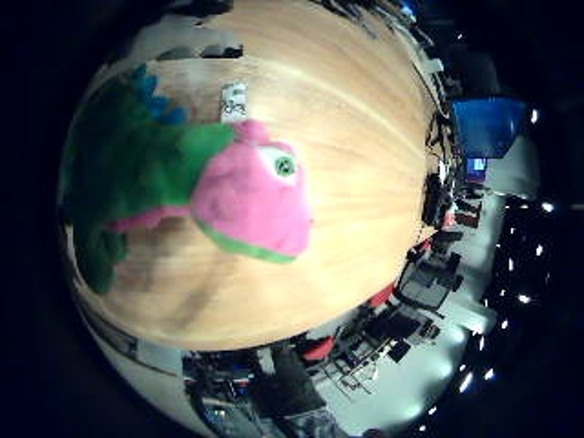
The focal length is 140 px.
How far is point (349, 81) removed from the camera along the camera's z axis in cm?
12.6

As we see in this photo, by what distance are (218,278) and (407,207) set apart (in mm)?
327

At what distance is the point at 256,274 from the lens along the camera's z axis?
0.112m

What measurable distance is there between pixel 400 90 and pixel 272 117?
10.63 inches

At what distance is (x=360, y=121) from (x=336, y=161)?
0.209 ft

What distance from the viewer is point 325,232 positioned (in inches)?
5.60

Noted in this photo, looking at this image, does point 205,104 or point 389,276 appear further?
point 389,276

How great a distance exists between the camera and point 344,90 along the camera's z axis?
0.408ft

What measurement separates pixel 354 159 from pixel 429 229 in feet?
2.599

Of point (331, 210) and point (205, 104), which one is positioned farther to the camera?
point (331, 210)

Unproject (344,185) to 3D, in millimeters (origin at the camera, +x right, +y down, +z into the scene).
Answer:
(41, -14, 144)

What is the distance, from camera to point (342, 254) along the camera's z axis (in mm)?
163

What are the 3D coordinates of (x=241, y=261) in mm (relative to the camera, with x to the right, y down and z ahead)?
(-54, 54, 104)

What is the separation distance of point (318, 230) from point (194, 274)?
12.3 centimetres

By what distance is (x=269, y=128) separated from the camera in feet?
0.321

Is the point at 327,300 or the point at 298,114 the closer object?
the point at 298,114

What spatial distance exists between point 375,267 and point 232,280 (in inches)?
8.94

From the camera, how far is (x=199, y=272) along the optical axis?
87 millimetres

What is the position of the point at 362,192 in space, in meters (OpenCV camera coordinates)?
(0.069, -0.007, 0.160)

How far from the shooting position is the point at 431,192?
397 mm

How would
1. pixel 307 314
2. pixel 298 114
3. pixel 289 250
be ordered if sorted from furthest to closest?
pixel 307 314
pixel 298 114
pixel 289 250

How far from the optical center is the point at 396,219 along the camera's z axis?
0.224 m

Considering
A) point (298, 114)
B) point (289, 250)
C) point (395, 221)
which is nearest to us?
point (289, 250)
